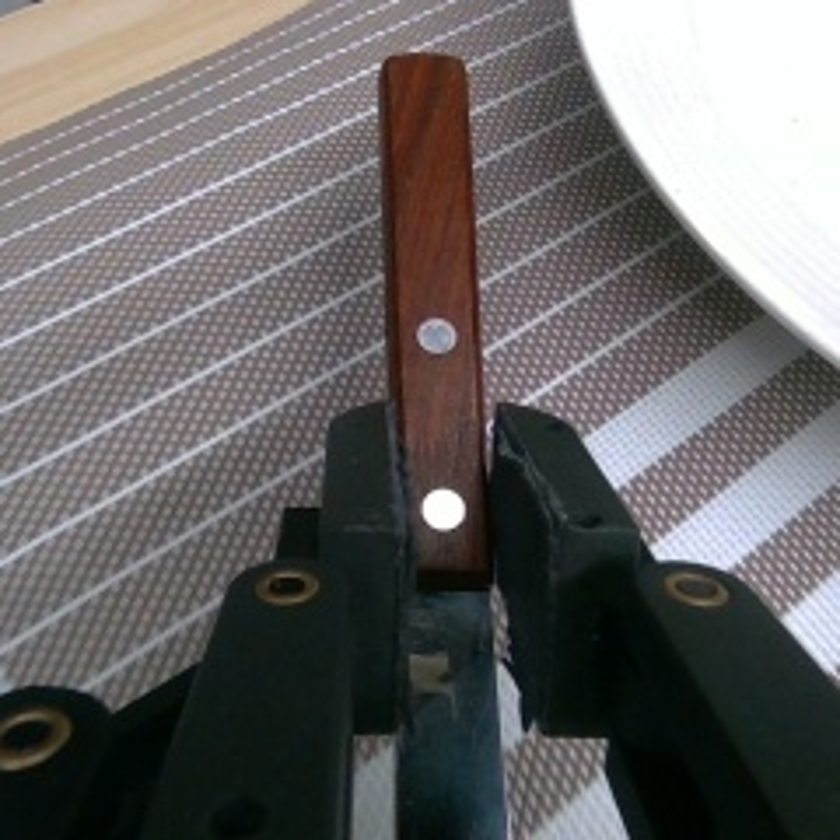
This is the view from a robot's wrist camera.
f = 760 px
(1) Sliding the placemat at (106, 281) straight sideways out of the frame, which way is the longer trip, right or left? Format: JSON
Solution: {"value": "right"}
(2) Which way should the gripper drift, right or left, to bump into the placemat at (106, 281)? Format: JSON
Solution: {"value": "left"}
